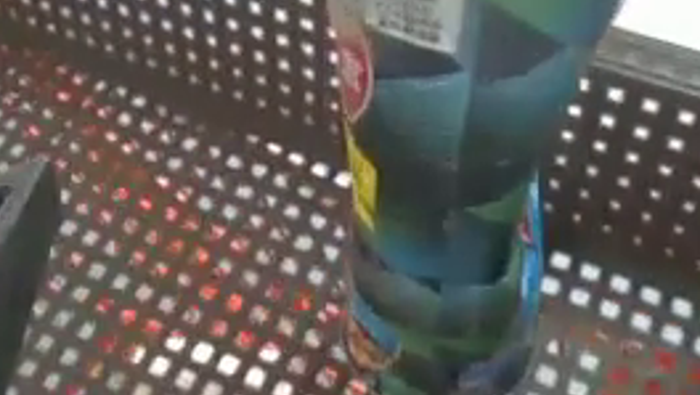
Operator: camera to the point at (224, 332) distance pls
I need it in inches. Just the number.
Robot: 12
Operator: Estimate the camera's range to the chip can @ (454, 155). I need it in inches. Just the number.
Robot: 7
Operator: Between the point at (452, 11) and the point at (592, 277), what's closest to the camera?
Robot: point at (452, 11)
